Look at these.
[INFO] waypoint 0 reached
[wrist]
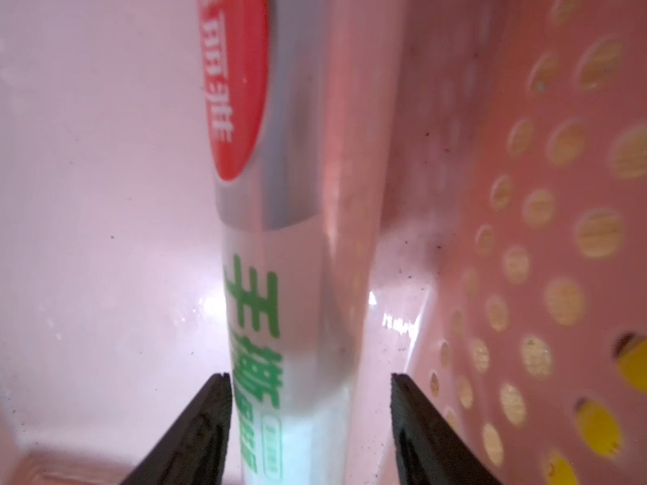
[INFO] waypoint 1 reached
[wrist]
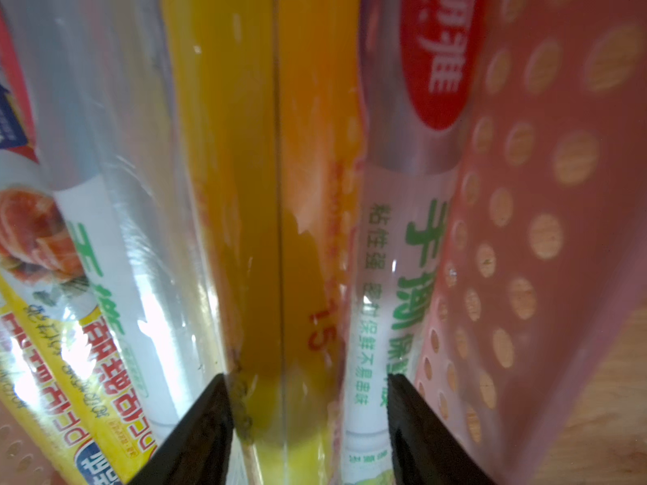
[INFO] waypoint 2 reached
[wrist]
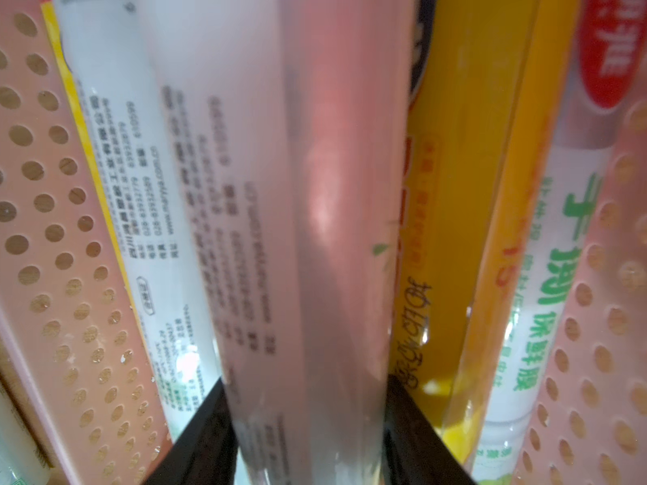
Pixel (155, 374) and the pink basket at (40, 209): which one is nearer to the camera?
Pixel (155, 374)
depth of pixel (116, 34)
Around 0.069 m
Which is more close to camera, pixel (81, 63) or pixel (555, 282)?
Pixel (81, 63)
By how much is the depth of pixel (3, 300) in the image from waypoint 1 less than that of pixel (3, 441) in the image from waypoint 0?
0.052 m
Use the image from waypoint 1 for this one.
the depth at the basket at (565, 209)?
Around 0.052 m
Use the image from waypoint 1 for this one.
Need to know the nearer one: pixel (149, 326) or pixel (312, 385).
Pixel (312, 385)
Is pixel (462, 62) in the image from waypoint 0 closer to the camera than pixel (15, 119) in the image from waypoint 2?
Yes
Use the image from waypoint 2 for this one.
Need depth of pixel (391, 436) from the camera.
Around 0.078 m
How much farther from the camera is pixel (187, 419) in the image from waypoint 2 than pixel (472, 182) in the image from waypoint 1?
0.028 m
